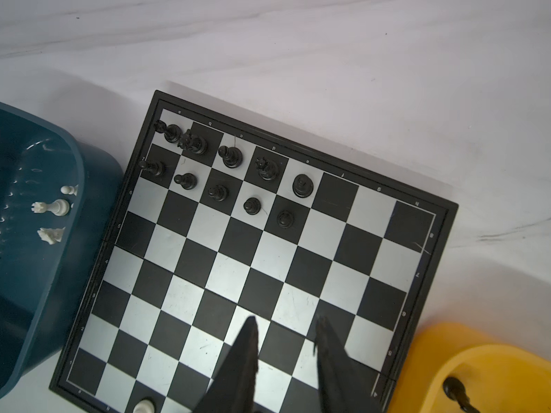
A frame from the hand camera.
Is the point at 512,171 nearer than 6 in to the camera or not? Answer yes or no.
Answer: no
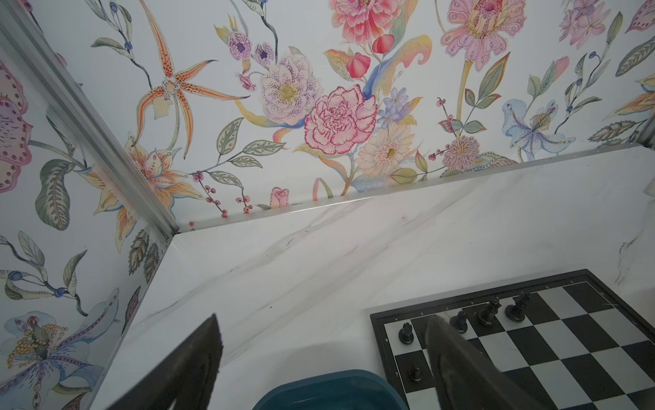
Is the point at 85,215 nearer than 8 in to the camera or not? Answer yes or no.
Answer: no
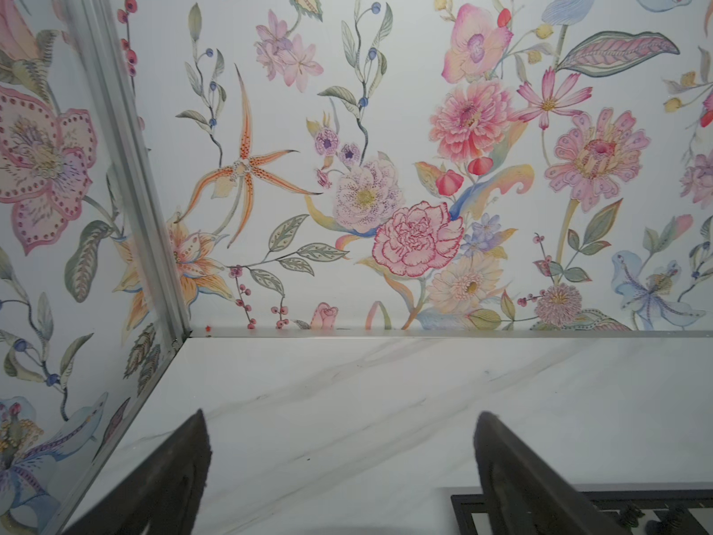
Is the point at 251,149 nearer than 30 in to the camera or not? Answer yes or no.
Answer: yes
